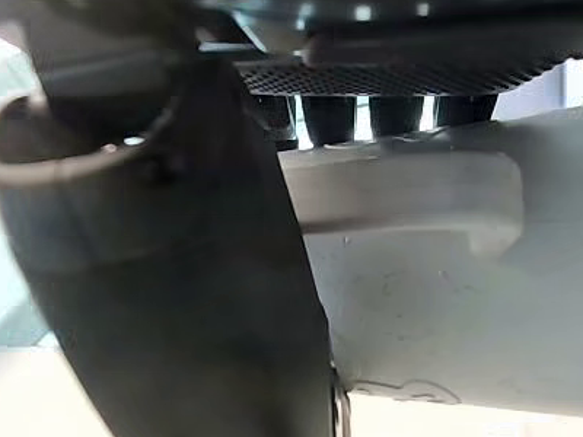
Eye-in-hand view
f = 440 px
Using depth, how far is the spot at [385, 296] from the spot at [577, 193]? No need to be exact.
38 mm
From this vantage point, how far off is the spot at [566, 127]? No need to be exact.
74 mm
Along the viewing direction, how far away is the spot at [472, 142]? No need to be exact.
78 mm
